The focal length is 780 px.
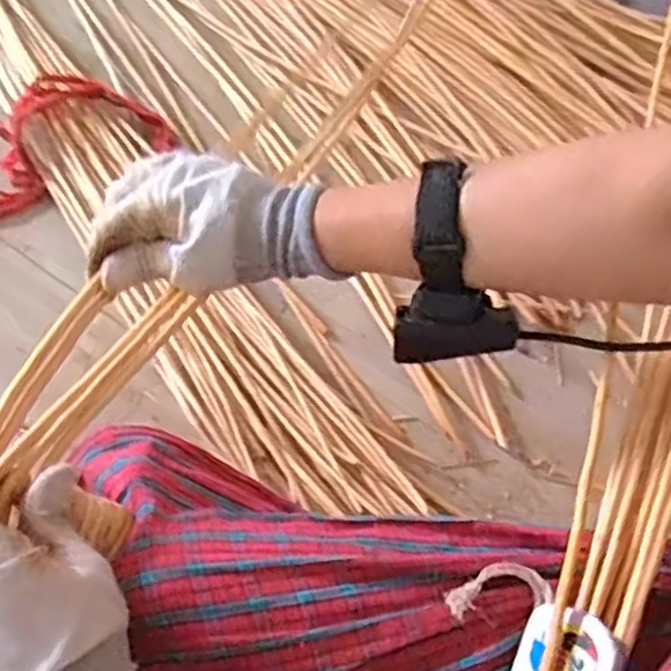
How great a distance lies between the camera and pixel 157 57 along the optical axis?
3.678 ft

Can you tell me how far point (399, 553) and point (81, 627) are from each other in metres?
0.181

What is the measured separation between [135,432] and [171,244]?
0.120m

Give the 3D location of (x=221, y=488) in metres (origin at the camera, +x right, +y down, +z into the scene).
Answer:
(-0.073, 0.099, 0.489)

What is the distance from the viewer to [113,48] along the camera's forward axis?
43.97 inches

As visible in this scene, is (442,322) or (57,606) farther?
(442,322)

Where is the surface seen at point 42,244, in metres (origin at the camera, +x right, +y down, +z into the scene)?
(-0.376, -0.114, 0.996)

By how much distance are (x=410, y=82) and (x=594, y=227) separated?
75.2 cm

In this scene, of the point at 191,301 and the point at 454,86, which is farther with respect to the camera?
the point at 454,86

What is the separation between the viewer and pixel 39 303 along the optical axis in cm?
96.0

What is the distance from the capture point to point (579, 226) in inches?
16.00

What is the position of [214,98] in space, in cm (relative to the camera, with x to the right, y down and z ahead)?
(-16.7, -31.2, 110.4)

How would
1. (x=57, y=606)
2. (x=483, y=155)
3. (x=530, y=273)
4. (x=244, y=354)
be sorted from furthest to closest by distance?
(x=483, y=155) → (x=244, y=354) → (x=530, y=273) → (x=57, y=606)

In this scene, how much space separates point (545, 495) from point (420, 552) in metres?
0.503

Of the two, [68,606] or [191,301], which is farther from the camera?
[191,301]

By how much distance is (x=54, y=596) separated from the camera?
33.8 centimetres

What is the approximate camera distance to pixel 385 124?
1.079m

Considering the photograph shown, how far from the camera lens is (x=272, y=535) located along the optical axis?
1.401 feet

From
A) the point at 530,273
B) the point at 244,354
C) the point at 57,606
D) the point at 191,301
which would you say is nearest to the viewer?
the point at 57,606

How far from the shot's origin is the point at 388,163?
3.503 feet

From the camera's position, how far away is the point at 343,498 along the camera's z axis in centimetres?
84.6

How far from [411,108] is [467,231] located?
2.279ft

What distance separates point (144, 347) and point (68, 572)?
0.148m
